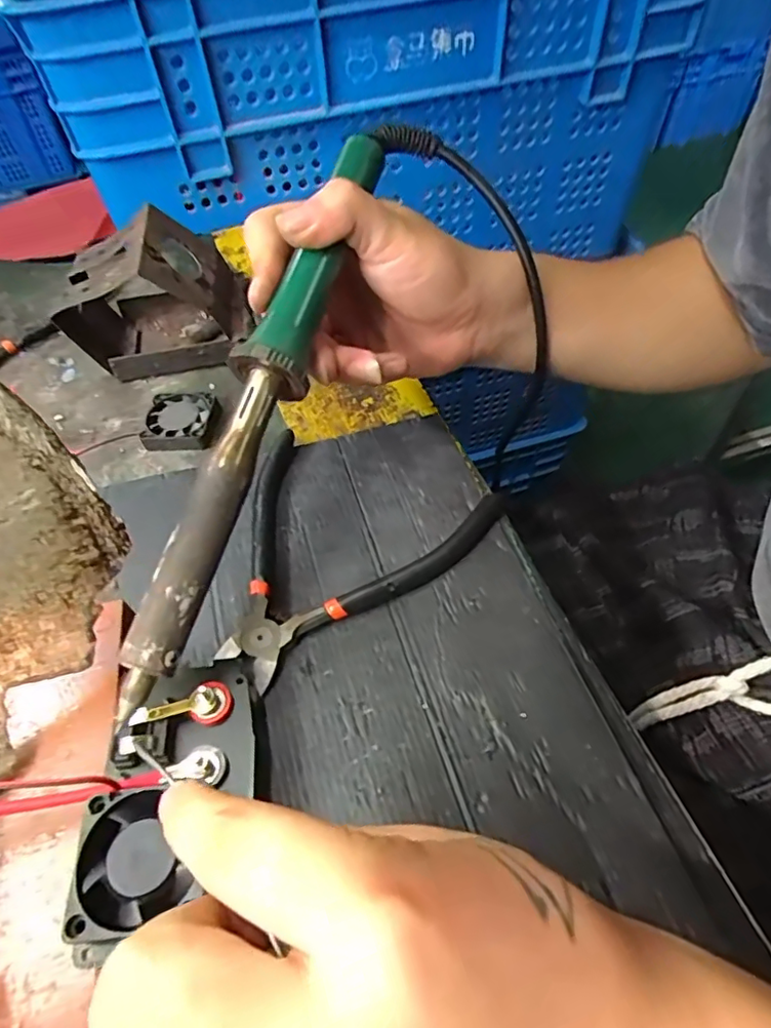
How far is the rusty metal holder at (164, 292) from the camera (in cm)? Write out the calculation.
Edge pixels: (89, 247), (224, 364)
Real span: about 11.6 cm
Span in pixels = sqrt((224 - 89)^2 + (364 - 247)^2) = 179 px
Focal length: about 580 px
Distance from the camera = focal length * real span / span in pixels = 580 * 11.6 / 179 = 37.6 cm
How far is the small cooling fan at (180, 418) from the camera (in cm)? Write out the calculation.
Edge pixels: (144, 421), (218, 421)
Real span: about 4.5 cm
Span in pixels = 218 - 144 = 74 px
Distance from the camera = focal length * real span / span in pixels = 580 * 4.5 / 74 = 35.3 cm
